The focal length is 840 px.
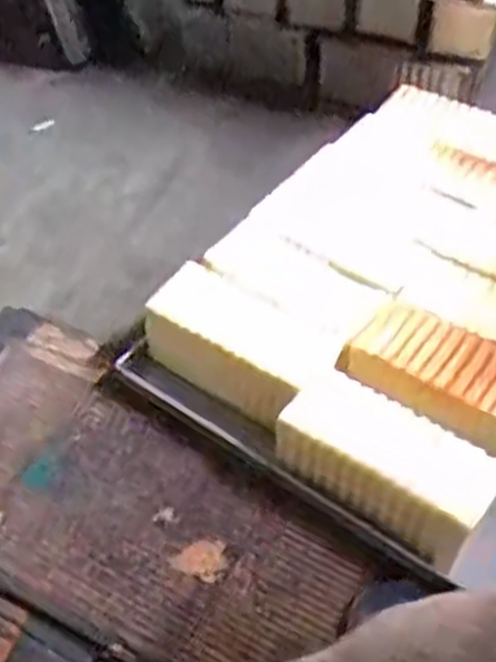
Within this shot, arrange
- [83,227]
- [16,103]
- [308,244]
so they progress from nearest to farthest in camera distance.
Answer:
[308,244] → [83,227] → [16,103]

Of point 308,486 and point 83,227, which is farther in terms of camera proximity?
point 83,227

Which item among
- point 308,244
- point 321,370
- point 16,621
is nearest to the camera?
point 16,621

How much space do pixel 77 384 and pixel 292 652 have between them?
358mm

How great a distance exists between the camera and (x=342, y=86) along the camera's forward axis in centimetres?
121.6

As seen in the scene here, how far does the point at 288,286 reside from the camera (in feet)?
2.89

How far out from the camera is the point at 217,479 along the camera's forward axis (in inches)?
30.64

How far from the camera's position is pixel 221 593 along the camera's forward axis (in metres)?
0.71

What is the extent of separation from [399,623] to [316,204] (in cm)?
66.6

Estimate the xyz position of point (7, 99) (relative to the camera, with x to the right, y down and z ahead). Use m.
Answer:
(-0.361, -0.345, 1.270)

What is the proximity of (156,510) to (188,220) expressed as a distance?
42.2 centimetres

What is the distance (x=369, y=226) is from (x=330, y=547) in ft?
1.19

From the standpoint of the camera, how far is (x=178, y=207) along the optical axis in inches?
42.50

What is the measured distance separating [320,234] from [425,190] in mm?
142

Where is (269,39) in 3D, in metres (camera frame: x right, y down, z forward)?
(0.028, -0.409, 1.234)

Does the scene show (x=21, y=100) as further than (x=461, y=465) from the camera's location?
Yes

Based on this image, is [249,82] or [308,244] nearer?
[308,244]

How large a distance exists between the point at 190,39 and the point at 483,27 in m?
0.42

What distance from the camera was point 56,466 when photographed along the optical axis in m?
0.81

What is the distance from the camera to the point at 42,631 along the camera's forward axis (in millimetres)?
693

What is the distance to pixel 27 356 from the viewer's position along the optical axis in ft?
2.99

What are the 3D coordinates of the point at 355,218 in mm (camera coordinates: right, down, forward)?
(115, -120, 932)

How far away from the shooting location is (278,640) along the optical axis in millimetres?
683
